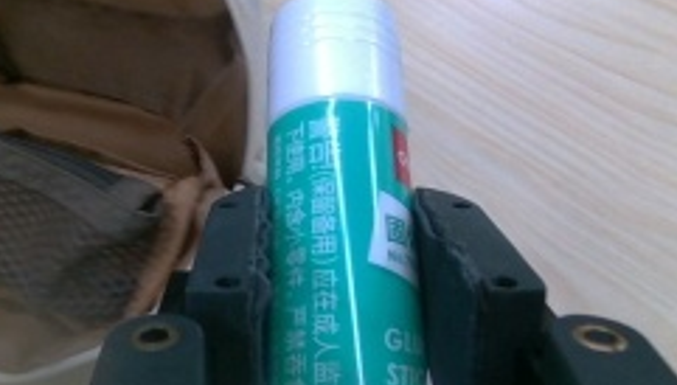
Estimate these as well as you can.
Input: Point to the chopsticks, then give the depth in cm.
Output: I don't see the chopsticks anywhere in the frame.
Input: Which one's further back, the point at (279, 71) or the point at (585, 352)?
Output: the point at (279, 71)
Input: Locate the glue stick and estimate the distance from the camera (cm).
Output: (346, 273), 8.8 centimetres
